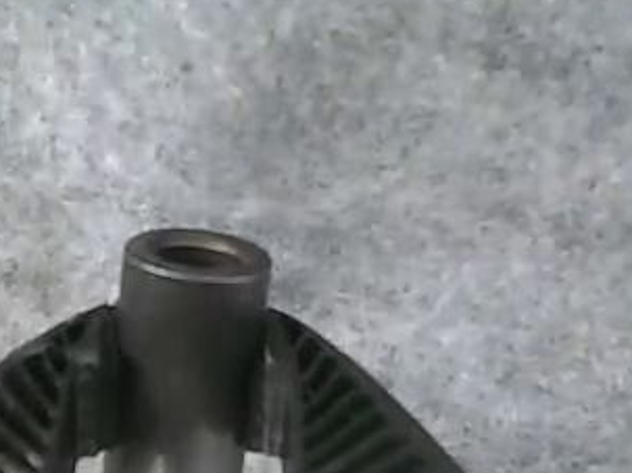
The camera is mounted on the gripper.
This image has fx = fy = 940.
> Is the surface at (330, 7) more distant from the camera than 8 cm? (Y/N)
Y
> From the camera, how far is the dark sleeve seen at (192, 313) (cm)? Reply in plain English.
From the lens, the dark sleeve seen at (192, 313) is about 11.5 cm away.
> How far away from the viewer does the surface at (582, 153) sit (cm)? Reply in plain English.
Seen from the camera, the surface at (582, 153) lies at a depth of 14.5 cm.
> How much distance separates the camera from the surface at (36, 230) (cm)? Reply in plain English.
The camera is separated from the surface at (36, 230) by 14.5 cm.
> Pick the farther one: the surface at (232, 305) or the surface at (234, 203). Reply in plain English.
In this photo, of the surface at (232, 305) and the surface at (234, 203), the more distant one is the surface at (234, 203).
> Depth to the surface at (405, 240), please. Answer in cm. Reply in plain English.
In this image, the depth of the surface at (405, 240) is roughly 14.8 cm.
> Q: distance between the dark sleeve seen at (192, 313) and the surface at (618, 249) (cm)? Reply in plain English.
The direct distance between the dark sleeve seen at (192, 313) and the surface at (618, 249) works out to 7.1 cm.
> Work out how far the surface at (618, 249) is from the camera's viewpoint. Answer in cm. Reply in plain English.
The camera is separated from the surface at (618, 249) by 14.9 cm.
